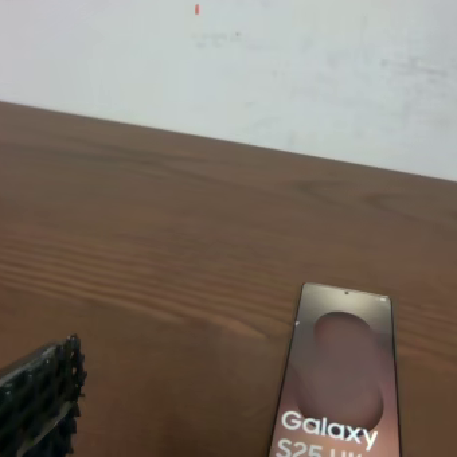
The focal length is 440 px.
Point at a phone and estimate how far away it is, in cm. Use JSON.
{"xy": [338, 407], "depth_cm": 27.5}
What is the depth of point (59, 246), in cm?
37.5
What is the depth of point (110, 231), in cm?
40.2
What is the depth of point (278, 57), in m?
0.56
